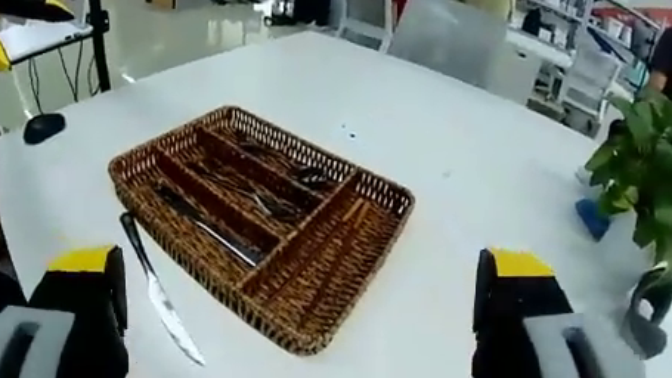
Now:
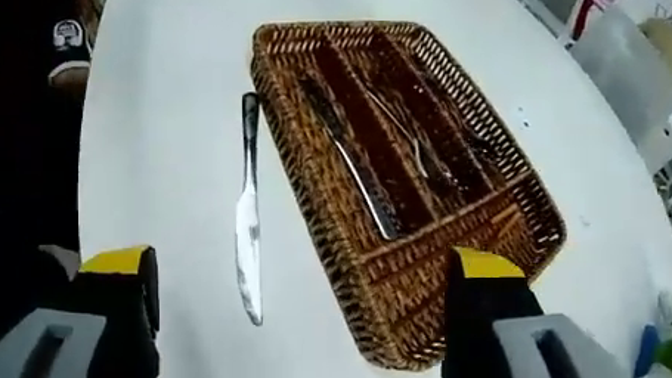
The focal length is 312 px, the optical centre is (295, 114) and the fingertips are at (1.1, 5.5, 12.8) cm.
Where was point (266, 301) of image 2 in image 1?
[200, 347]
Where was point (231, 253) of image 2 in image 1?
[160, 326]
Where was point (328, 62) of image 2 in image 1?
[168, 168]
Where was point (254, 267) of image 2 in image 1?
[180, 328]
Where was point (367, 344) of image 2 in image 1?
[285, 345]
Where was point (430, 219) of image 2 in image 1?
[278, 240]
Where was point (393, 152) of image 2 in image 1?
[234, 211]
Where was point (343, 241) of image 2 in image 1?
[220, 279]
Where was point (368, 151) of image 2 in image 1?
[222, 218]
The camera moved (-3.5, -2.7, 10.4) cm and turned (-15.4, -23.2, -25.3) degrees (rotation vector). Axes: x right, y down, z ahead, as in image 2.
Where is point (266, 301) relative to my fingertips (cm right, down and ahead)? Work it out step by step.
Same point in image 1: (200, 347)
Lens distortion: too large to triangulate
Depth by eye ≈ 20.6 cm
Right of the camera ≈ -2.2 cm
Down from the camera ≈ 14.3 cm
Offset = (right, down, depth) - fingertips = (-2.2, 14.3, 20.6) - (1.1, 5.5, 12.8) = (-3.3, 8.8, 7.8) cm
Is that point where the fingertips would close? no
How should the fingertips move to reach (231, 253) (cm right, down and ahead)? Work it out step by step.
Same point in image 1: (160, 326)
Lens distortion: too large to triangulate
Depth by eye ≈ 22.7 cm
Right of the camera ≈ -5.1 cm
Down from the camera ≈ 11.0 cm
Offset = (right, down, depth) - fingertips = (-5.1, 11.0, 22.7) - (1.1, 5.5, 12.8) = (-6.2, 5.5, 9.9) cm
Is that point where the fingertips would close? no
